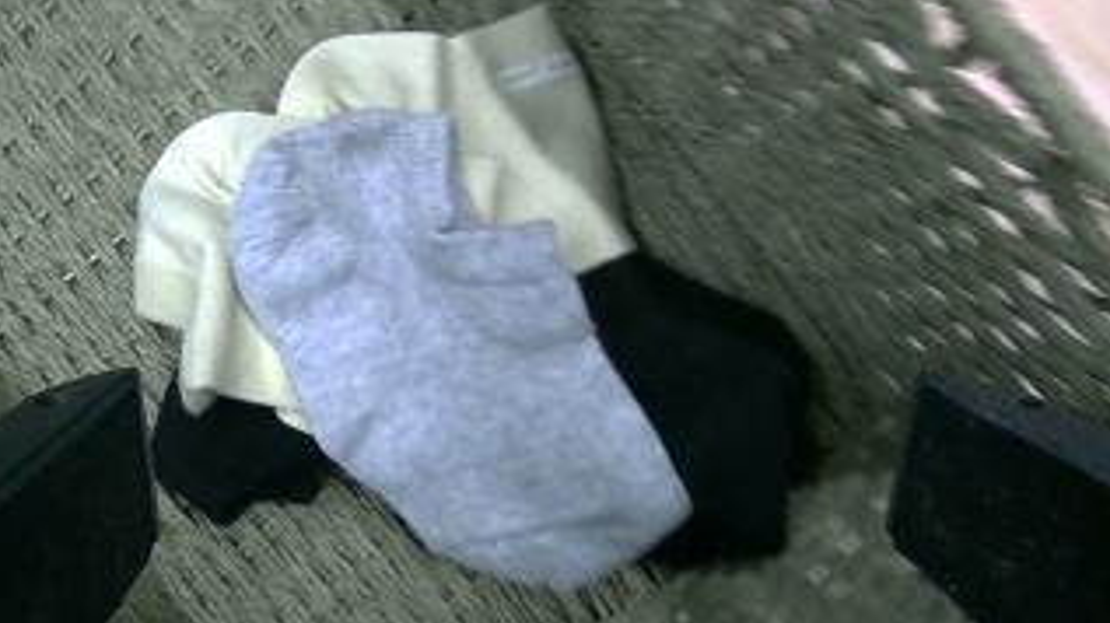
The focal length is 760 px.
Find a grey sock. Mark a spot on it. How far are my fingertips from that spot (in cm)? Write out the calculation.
Where the fingertips would meet: pixel (514, 390), depth ≈ 11.2 cm
Grey sock: pixel (414, 302), depth ≈ 19.3 cm
Ahead = object depth − fingertip depth = 19.3 − 11.2 = 8.1 cm
Right of the fingertips ≈ -1.9 cm
Down from the fingertips ≈ -1.7 cm
Distance = √(ahead² + right² + down²) = √(8.1² + (-1.9)² + (-1.7)²) = 8.5 cm
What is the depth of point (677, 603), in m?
0.211
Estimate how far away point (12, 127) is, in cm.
23.9
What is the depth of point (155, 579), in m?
0.235
